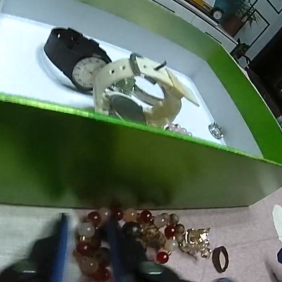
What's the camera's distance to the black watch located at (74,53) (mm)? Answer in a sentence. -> In camera coordinates, the black watch located at (74,53) has a depth of 171mm.
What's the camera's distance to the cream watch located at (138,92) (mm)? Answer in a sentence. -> In camera coordinates, the cream watch located at (138,92) has a depth of 233mm.
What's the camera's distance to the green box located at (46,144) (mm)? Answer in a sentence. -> In camera coordinates, the green box located at (46,144) has a depth of 76mm.
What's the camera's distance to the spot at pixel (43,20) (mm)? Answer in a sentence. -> In camera coordinates, the spot at pixel (43,20) has a depth of 222mm.
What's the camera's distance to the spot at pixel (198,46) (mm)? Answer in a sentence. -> In camera coordinates, the spot at pixel (198,46) has a depth of 310mm.
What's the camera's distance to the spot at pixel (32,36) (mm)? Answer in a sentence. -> In camera coordinates, the spot at pixel (32,36) has a depth of 201mm.
